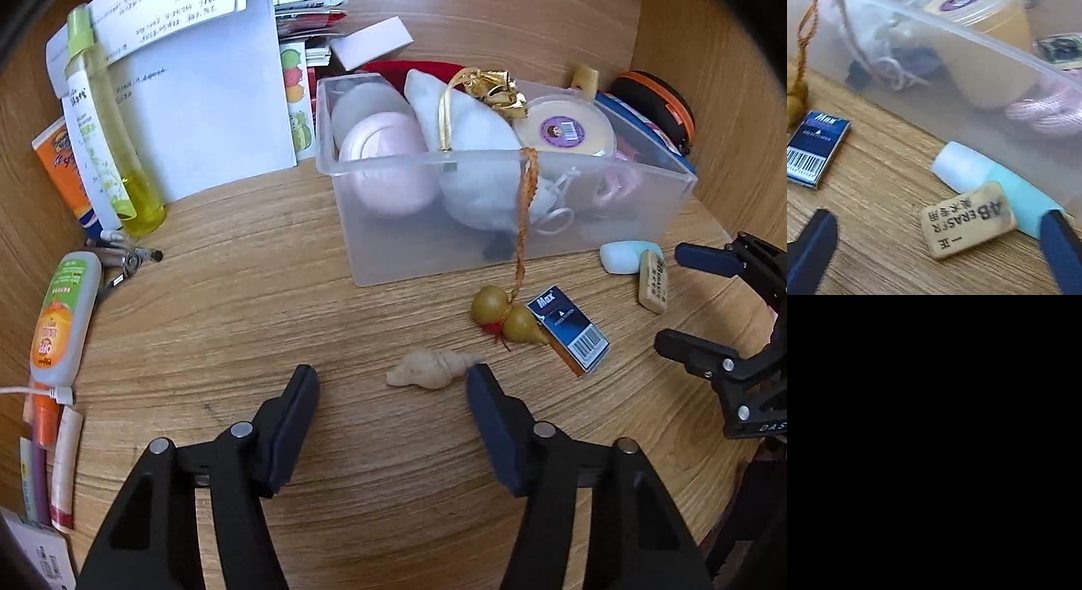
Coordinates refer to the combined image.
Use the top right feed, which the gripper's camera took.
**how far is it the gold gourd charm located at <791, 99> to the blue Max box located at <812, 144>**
About 34 mm.

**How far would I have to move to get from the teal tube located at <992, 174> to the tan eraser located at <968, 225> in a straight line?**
About 32 mm.

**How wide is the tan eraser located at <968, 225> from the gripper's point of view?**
About 24 mm.

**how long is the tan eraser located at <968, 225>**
About 40 mm.

